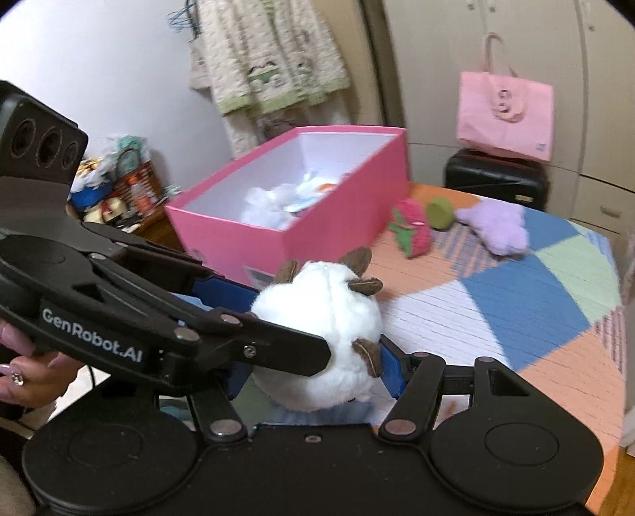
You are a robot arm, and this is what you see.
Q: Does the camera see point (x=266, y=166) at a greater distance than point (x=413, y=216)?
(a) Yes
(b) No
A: (a)
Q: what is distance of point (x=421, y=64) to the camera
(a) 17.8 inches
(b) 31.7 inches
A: (b)
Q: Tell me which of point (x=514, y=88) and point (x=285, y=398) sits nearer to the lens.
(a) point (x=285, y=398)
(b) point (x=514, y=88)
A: (a)
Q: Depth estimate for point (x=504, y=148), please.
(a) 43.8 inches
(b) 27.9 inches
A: (b)
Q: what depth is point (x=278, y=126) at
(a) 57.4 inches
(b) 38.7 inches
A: (a)
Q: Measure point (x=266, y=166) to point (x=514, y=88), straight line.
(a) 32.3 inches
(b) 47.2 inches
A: (a)
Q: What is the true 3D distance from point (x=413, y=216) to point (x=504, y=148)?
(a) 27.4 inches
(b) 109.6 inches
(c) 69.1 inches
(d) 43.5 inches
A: (a)
